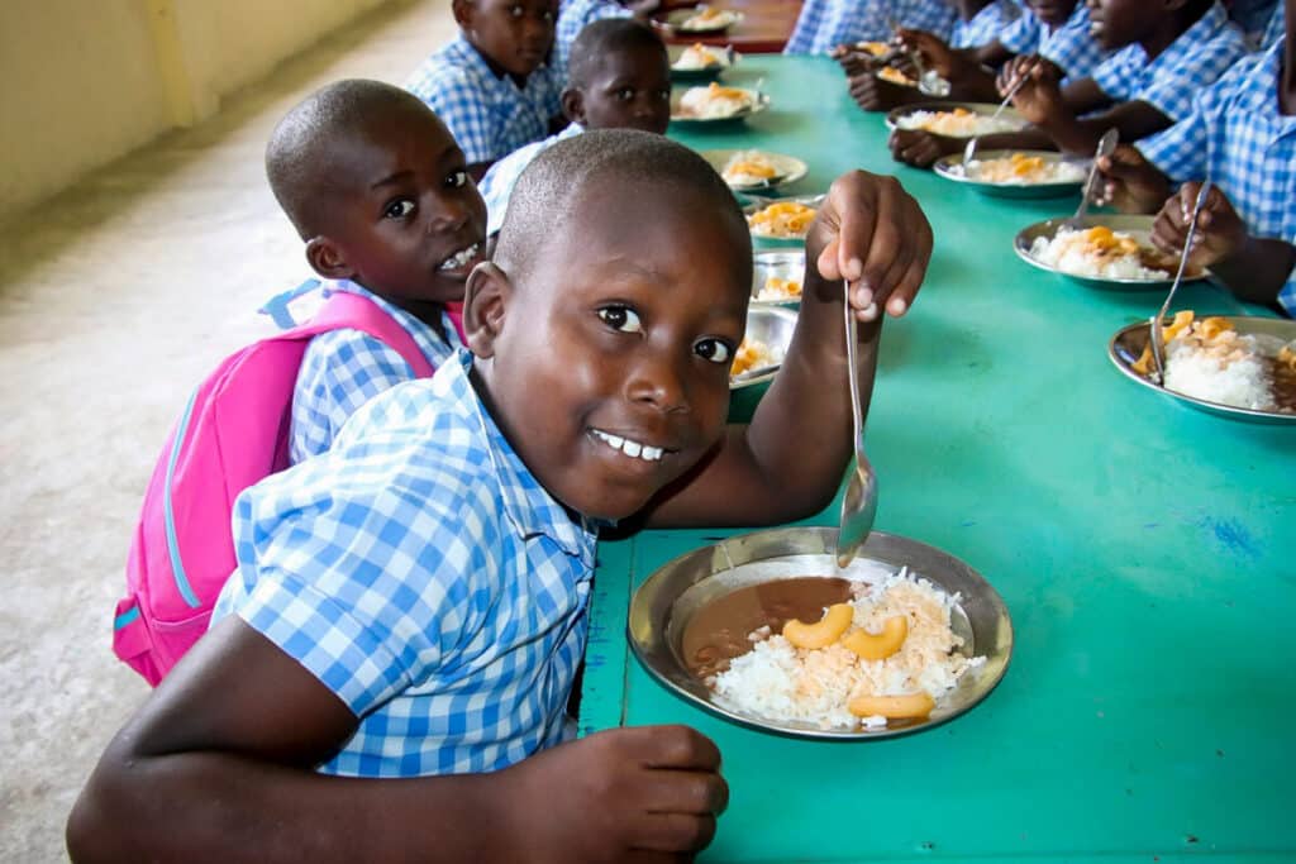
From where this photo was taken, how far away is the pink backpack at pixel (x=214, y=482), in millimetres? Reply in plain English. Relative to the camera, the pink backpack at pixel (x=214, y=482) sits at a depth of 1210 millimetres.
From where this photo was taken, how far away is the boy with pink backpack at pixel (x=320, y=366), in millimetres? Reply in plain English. Relative to the camera, the boy with pink backpack at pixel (x=320, y=366) sits at a depth of 1285 millimetres.
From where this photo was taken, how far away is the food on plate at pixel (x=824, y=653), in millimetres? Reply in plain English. Relative to the camera, the food on plate at pixel (x=824, y=653) sits at a depth of 973 millimetres.
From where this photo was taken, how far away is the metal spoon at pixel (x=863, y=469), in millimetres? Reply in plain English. Relative to the camera, the metal spoon at pixel (x=863, y=469) sits at a depth of 1059 millimetres.
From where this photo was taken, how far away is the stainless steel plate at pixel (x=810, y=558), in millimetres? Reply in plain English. Relative to the camera, the stainless steel plate at pixel (x=810, y=558) sits at a depth of 1095 millimetres.
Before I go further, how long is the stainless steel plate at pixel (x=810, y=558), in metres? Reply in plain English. End to end, the stainless steel plate at pixel (x=810, y=558) spans about 0.236 metres.
